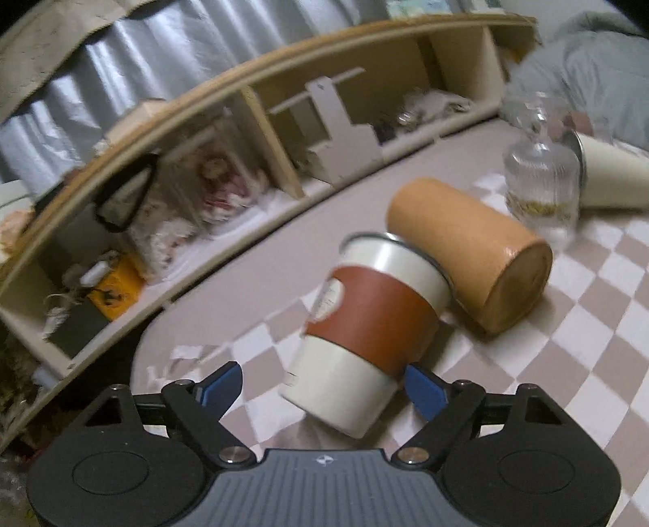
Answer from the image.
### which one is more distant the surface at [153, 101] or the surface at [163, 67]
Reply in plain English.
Of the surface at [153, 101] and the surface at [163, 67], the more distant from the viewpoint is the surface at [163, 67].

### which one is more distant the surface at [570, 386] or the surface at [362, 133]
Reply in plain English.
Of the surface at [570, 386] and the surface at [362, 133], the more distant from the viewpoint is the surface at [362, 133].

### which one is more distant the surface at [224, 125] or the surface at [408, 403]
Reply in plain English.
Of the surface at [224, 125] and the surface at [408, 403], the more distant from the viewpoint is the surface at [224, 125].

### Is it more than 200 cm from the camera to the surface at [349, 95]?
no

